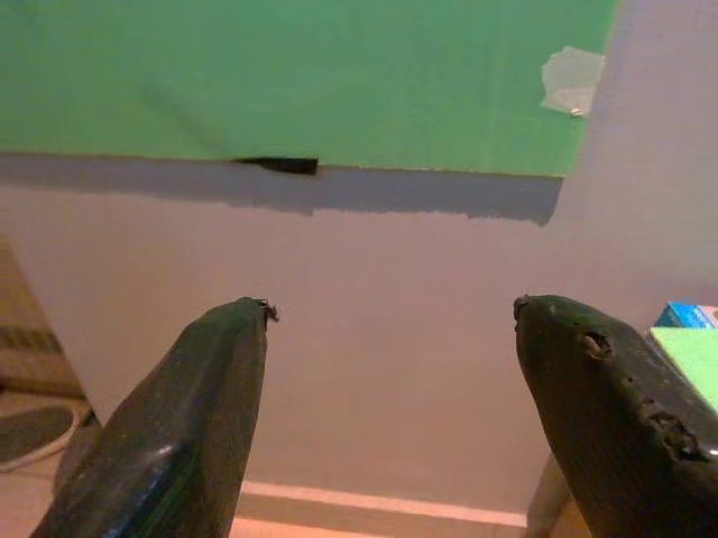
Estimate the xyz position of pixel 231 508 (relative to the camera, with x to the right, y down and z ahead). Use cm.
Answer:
(-2.1, 4.0, 7.3)

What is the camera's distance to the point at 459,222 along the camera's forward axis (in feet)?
1.356

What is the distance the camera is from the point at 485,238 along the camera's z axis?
0.418m

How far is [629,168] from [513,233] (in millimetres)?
104

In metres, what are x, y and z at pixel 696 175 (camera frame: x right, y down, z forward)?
(0.268, -0.070, 0.361)

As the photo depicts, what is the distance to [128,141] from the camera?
405 mm

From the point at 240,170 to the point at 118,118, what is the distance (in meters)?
0.111

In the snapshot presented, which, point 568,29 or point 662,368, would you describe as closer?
point 662,368

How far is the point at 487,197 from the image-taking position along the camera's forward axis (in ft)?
1.290

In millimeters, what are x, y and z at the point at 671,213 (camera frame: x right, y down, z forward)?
(262, -42, 380)

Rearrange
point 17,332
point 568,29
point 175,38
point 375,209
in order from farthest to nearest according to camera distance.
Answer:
point 17,332 → point 375,209 → point 175,38 → point 568,29

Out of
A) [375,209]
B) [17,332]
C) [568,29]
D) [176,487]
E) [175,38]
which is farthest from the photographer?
[17,332]

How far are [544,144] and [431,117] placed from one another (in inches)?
3.52

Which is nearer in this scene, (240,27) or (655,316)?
(240,27)

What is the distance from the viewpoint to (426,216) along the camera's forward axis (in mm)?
414

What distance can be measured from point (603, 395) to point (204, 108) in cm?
37.9

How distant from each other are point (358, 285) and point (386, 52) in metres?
0.227

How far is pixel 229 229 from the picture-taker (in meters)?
0.457

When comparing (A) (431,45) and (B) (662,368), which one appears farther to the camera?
(A) (431,45)

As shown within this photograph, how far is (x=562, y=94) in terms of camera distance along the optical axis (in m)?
0.327

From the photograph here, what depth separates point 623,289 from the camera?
0.426 meters

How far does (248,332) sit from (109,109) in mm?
392

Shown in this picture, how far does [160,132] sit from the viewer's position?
39.5 cm
